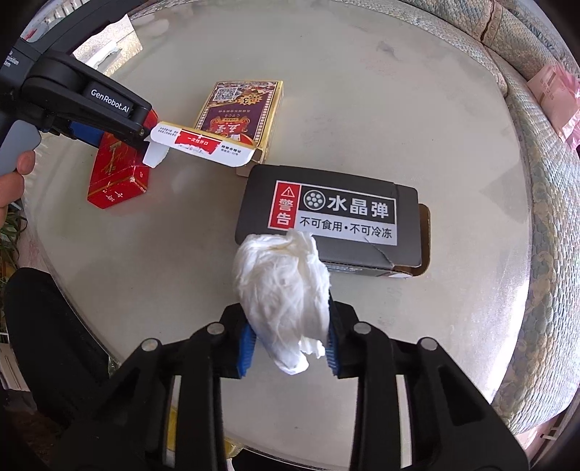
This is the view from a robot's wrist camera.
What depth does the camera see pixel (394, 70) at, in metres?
About 0.191 metres.
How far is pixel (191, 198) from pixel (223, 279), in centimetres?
About 6.2 centimetres.
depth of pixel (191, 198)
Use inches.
About 5.8 inches.
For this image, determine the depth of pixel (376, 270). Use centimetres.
About 11.0 centimetres.
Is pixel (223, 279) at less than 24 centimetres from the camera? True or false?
True.
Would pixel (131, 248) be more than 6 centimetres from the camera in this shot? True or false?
True.
